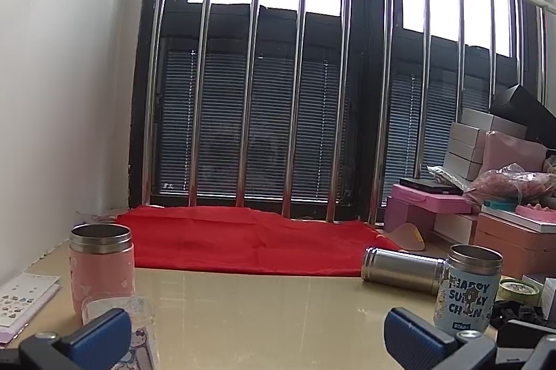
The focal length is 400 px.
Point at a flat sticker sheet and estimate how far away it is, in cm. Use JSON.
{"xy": [14, 303], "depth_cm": 46.0}
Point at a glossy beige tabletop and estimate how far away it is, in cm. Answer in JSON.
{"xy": [261, 337], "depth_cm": 46.6}
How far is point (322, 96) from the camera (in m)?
1.103
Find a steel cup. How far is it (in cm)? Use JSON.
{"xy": [403, 267], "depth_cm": 63.9}
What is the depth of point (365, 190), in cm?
116.5
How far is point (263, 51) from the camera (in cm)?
105.0
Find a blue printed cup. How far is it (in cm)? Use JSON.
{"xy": [471, 295], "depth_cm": 43.7}
